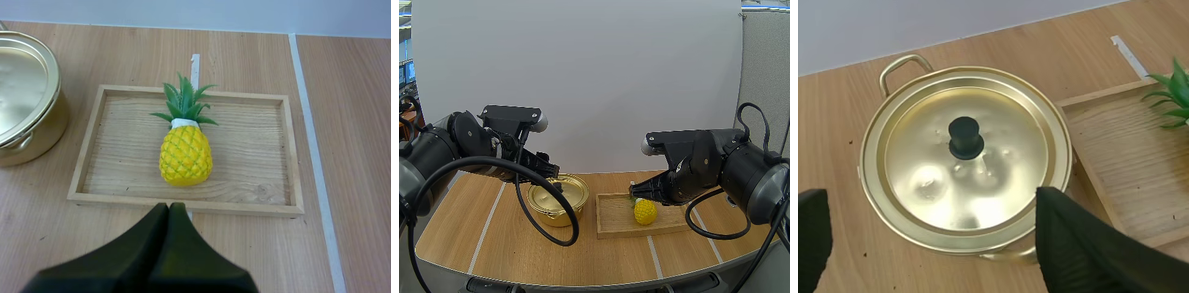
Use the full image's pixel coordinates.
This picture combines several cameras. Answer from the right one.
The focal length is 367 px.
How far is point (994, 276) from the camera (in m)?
0.31
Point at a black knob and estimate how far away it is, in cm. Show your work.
Location: (965, 137)
Opposite edges: (966, 116), (966, 160)
Apparent span = 160 - 116 = 44 px
Actual span ≈ 3.5 cm
Depth = focal length · actual span / apparent span = 367 · 3.5 / 44 = 29.2 cm
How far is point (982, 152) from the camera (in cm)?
29.0
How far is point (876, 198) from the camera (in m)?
0.28
